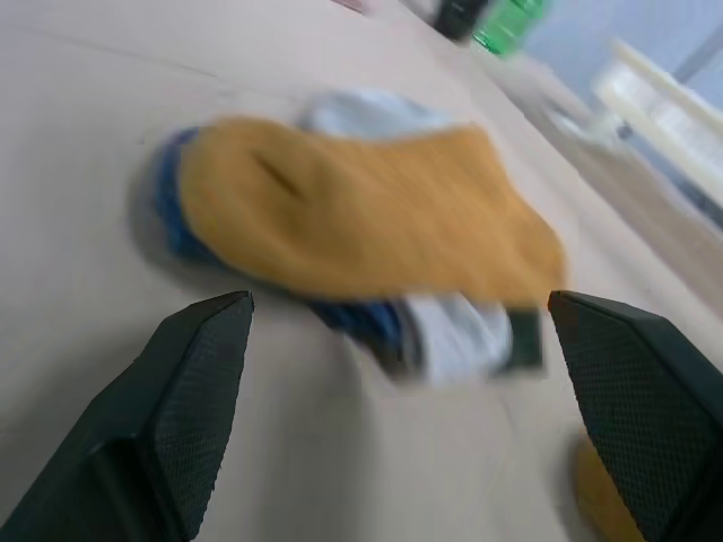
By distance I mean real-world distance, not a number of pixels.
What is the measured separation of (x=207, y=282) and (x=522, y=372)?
125 mm

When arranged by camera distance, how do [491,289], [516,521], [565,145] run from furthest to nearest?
[565,145] > [491,289] > [516,521]

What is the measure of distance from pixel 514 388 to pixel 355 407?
0.240 feet

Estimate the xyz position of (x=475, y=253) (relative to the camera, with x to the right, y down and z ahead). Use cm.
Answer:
(4.2, -0.8, 16.6)

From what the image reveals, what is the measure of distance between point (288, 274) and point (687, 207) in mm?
679

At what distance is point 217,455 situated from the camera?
0.259 feet

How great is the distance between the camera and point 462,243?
0.164 meters

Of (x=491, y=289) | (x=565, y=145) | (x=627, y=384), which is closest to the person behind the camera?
(x=627, y=384)

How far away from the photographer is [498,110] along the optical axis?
458mm

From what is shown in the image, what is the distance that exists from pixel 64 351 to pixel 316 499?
0.069 m

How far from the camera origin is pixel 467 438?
14.3cm

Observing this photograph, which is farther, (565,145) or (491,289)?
(565,145)

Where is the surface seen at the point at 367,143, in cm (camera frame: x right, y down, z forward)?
(0.2, -5.4, 18.1)

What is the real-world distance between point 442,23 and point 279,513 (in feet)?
1.968

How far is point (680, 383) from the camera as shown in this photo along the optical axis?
6.2 cm

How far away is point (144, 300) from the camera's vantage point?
12.0cm

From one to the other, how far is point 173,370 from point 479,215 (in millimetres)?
146

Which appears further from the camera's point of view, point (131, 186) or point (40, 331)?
point (131, 186)

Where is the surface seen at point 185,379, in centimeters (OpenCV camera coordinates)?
(-2.6, 1.5, 6.5)

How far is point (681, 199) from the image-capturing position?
0.621 meters

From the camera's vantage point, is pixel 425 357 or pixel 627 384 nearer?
pixel 627 384

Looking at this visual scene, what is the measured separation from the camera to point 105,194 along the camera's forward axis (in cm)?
13.8

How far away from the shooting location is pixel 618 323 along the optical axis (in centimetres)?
7.6
